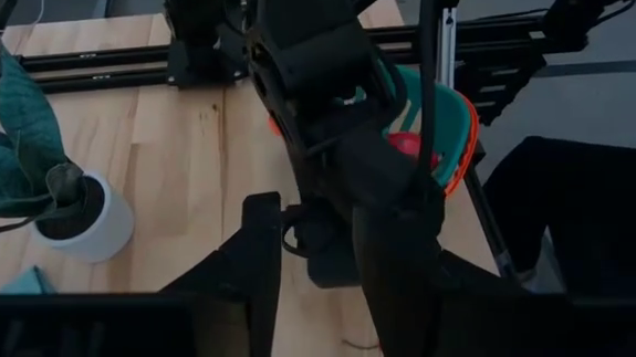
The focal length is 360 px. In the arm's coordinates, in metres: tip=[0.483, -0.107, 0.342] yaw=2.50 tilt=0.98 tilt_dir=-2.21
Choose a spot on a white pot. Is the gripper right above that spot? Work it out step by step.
White pot: pixel (98, 242)
Where the gripper would land: below the image
Gap right in the image ≈ -0.232 m
Gap up in the image ≈ 0.122 m
Image right, in the arm's axes = (cos(yaw), sin(yaw)) = (cos(2.50), sin(2.50)) = (-0.801, 0.598)
Image up, in the arm's axes = (-sin(yaw), cos(yaw)) = (-0.598, -0.801)
Move = gap right × image right + gap up × image up = -0.232 × (-0.801, 0.598) + 0.122 × (-0.598, -0.801) = (0.113, -0.236) m
Goal = tip + move = (0.483, -0.107) + (0.113, -0.236) = (0.596, -0.343) m
Distance to move = √(0.113² + (-0.236)²) = 0.262 m
Lined up (within 0.02 m)? 0.262 ≥ 0.02, so no
